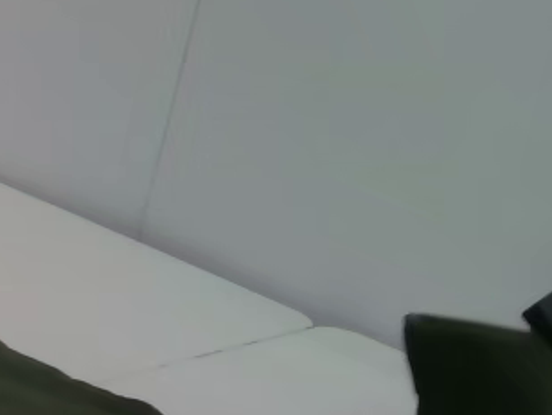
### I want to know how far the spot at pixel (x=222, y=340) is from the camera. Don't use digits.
thirty inches

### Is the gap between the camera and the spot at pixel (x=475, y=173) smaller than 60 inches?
yes

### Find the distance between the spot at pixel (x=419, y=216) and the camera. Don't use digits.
thirty-four inches

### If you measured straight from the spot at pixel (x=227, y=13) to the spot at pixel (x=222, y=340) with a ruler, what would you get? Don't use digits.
twelve inches

